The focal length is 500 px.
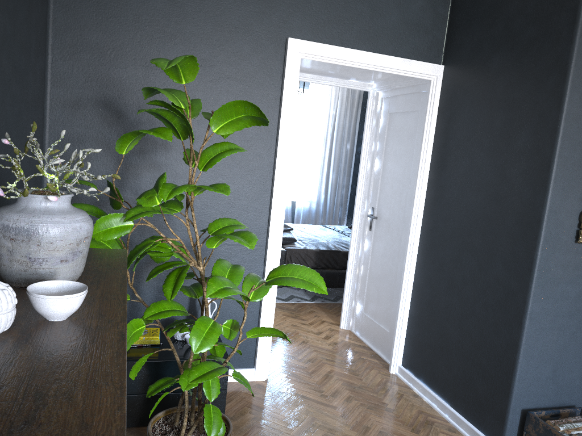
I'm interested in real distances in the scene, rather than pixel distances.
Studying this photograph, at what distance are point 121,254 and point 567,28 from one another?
238 centimetres

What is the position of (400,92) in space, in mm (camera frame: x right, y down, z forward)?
(879, -1076, 4049)

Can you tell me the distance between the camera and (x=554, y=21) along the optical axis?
260cm

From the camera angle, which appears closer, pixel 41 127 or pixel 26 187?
pixel 26 187

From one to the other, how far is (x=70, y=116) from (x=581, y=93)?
273 cm

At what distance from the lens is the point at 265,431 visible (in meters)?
2.85

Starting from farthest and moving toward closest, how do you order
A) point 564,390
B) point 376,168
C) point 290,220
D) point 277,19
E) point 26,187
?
1. point 290,220
2. point 376,168
3. point 277,19
4. point 564,390
5. point 26,187

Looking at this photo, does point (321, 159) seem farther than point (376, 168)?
Yes

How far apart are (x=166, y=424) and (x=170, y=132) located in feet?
4.39

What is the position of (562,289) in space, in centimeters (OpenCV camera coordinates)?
(146, 34, 271)

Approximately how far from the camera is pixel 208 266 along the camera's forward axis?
326cm

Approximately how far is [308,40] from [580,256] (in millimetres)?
2039

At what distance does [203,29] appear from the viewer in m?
3.01

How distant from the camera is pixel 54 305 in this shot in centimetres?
102

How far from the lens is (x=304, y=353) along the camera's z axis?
4019 mm

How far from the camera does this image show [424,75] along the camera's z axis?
3475mm

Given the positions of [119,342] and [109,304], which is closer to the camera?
[119,342]

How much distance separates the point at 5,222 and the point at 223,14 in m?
2.24

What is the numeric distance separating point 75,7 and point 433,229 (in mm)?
2610

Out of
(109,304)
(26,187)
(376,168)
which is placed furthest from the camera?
(376,168)

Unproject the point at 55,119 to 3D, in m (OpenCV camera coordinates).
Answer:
(-1.33, -0.60, 2.85)

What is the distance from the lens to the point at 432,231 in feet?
11.6

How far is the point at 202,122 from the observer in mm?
3100
